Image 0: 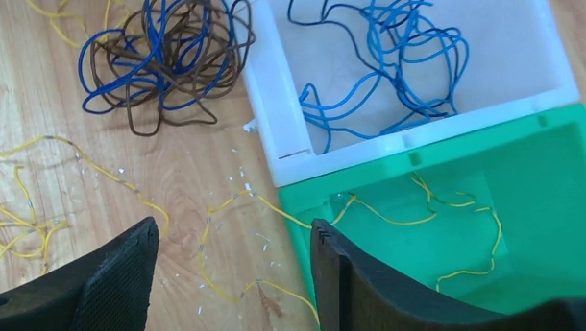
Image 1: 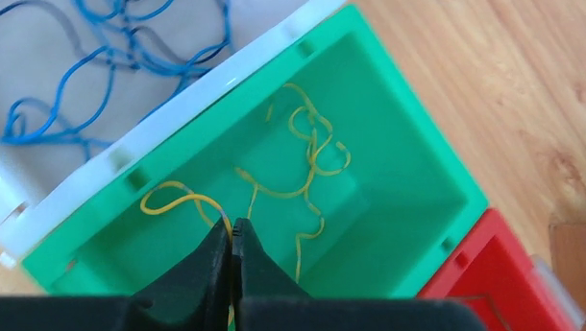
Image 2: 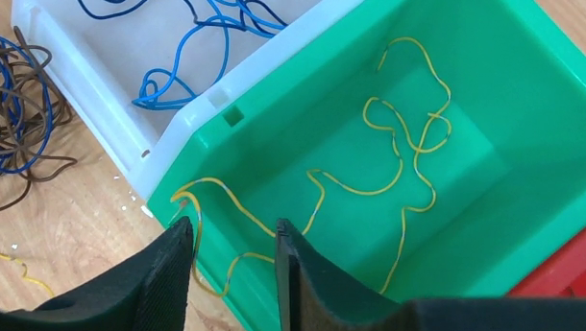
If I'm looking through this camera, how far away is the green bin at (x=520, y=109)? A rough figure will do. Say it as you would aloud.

Eight inches.

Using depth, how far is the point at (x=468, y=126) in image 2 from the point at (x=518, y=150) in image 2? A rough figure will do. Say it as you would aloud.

One inch.

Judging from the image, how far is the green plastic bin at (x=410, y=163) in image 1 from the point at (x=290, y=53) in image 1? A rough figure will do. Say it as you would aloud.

Four inches.

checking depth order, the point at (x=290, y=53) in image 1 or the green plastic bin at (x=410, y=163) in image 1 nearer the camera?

The point at (x=290, y=53) in image 1.

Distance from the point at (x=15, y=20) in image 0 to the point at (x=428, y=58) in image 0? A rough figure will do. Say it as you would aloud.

Eleven inches.

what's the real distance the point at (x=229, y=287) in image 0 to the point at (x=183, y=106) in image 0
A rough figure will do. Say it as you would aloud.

Four inches.

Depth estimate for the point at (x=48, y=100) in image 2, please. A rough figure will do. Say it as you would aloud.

Eight inches.

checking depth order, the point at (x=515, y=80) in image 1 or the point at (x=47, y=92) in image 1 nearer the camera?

The point at (x=47, y=92) in image 1.

